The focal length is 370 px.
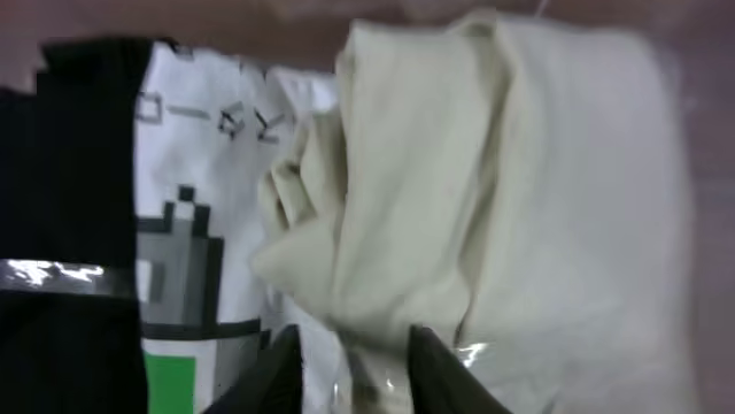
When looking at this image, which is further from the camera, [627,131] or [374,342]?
[627,131]

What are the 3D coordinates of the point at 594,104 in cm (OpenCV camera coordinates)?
(9.2, -4.0, 14.7)

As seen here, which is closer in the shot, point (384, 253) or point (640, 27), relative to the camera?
point (384, 253)

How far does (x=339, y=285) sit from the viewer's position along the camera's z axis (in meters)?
0.122

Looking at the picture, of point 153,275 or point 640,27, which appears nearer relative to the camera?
point 153,275

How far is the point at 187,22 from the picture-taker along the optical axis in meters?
0.194

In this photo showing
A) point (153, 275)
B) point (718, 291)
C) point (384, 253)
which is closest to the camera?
point (384, 253)

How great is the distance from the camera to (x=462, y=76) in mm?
130

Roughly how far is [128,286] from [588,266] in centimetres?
19.1

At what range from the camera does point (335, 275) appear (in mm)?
122

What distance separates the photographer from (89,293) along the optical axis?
160mm

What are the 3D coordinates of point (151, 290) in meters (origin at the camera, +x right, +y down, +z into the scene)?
(-0.083, 0.033, 0.143)

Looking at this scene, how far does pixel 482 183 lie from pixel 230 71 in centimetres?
11.6

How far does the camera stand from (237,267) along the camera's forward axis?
0.506ft

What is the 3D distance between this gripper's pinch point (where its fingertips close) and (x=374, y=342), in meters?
0.031

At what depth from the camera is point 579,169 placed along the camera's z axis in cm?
14.4

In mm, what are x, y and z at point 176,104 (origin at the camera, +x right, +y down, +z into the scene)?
(-77, -42, 152)

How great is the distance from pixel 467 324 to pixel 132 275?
0.463 ft

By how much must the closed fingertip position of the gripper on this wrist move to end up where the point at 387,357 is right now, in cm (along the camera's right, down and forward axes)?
(0.8, 1.6, 3.0)

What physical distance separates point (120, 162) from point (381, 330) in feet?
0.445

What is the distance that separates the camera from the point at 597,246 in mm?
146

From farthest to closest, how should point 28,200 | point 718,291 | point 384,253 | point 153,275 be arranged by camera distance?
point 718,291 → point 28,200 → point 153,275 → point 384,253

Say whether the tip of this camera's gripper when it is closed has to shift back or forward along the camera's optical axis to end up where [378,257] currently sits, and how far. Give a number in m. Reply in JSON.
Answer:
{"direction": "forward", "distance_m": 0.028}

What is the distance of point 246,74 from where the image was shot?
0.545 feet

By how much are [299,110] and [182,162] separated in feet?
0.189

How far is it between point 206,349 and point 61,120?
124mm

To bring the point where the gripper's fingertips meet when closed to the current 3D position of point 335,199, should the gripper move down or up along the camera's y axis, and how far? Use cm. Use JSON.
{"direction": "up", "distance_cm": 3.7}
